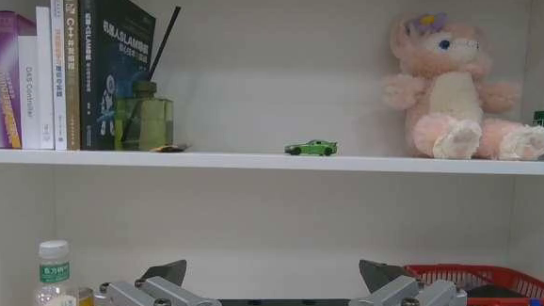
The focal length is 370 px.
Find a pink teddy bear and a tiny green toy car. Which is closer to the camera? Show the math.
Pink teddy bear: pixel (456, 93), depth ≈ 63.4 cm
Tiny green toy car: pixel (310, 147), depth ≈ 57.6 cm
Compare the depths: 57.6 < 63.4
Answer: tiny green toy car
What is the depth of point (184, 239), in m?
0.769
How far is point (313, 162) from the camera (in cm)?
51.7
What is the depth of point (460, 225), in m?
0.784
